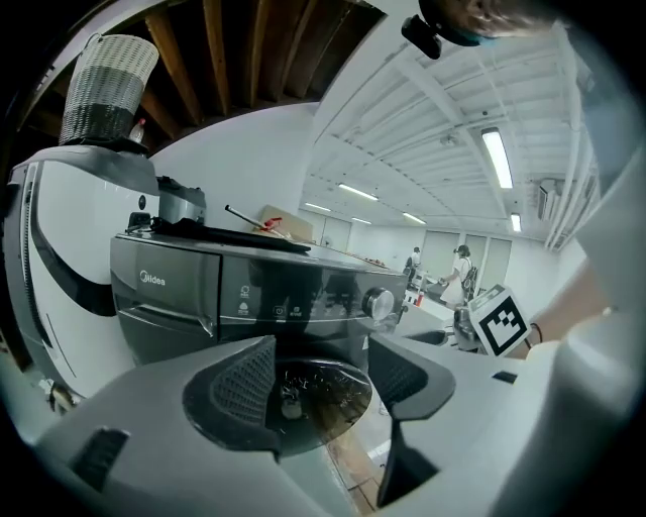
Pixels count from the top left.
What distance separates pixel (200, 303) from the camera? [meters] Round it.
About 0.17 m

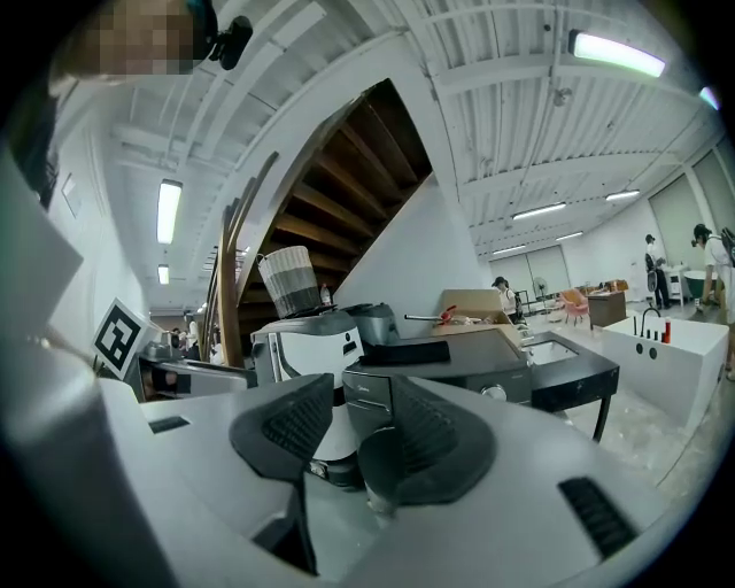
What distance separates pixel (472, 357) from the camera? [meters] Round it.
About 0.49 m

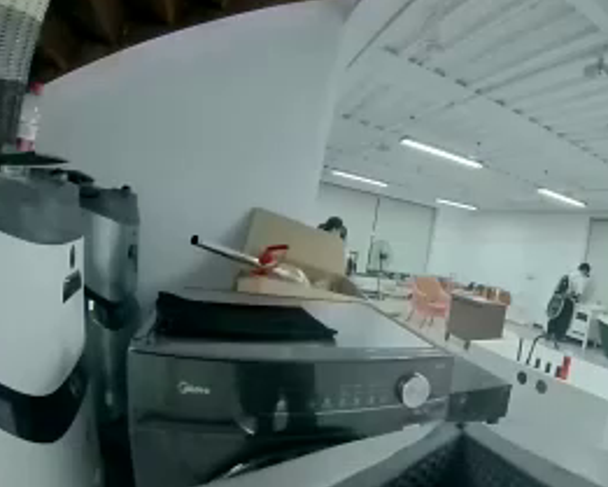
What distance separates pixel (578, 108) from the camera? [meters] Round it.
About 2.38 m

